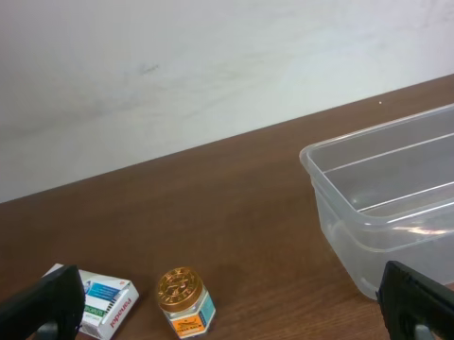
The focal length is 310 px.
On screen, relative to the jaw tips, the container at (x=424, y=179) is higher.
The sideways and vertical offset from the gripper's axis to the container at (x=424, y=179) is 217 mm to the right and 91 mm down.
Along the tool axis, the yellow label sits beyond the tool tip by 106 mm.
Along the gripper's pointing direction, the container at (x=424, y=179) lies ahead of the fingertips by 239 mm.
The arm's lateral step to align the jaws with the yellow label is 39 mm to the left.
